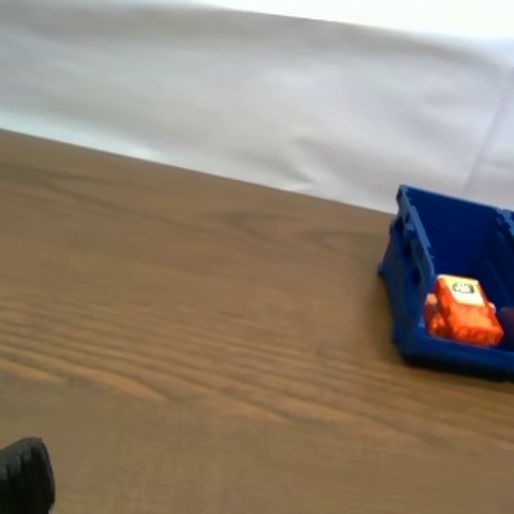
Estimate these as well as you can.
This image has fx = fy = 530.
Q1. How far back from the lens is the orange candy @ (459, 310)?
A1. 392 mm

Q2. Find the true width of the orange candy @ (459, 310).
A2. 51 mm

